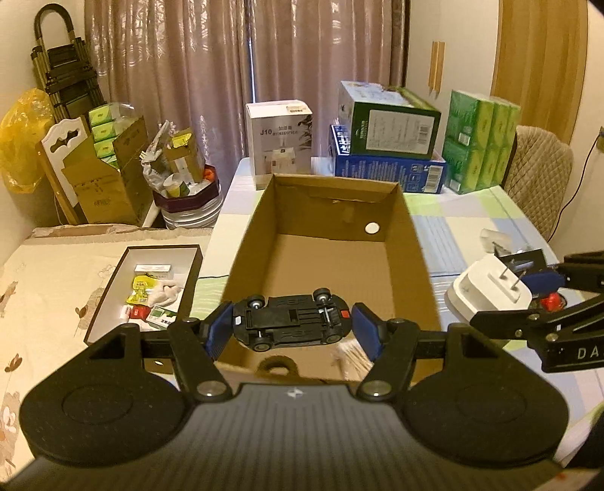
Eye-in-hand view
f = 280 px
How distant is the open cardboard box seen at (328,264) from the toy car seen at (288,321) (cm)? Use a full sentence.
The real-world distance between the toy car seen at (288,321) and the open cardboard box seen at (328,264) is approximately 34.3 centimeters.
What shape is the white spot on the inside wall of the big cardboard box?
Round
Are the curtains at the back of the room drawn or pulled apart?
The curtains are drawn closed.
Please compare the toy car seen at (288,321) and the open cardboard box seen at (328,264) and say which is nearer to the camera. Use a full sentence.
Between the open cardboard box seen at (328,264) and the toy car seen at (288,321), the nearer to the camera turns out to be the toy car.
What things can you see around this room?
There is a toy car, a gripper, cardboard boxes, green packages, a table with a checked cloth, curtains, a yellow bag and a patterned chair.
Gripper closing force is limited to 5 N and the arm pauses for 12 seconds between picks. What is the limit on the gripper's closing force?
5 N
